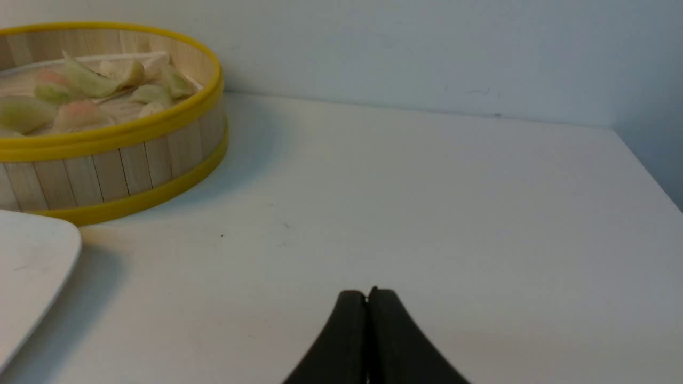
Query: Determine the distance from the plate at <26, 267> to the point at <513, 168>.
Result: 412 millimeters
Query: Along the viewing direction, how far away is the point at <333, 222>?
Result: 390 millimeters
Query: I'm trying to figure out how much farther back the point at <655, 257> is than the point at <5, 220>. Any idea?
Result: 52 millimeters
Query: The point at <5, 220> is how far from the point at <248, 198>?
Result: 169 millimeters
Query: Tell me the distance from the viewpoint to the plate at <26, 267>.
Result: 313 millimeters
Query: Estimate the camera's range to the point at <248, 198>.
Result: 409 millimeters
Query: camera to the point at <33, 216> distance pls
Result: 329 millimeters
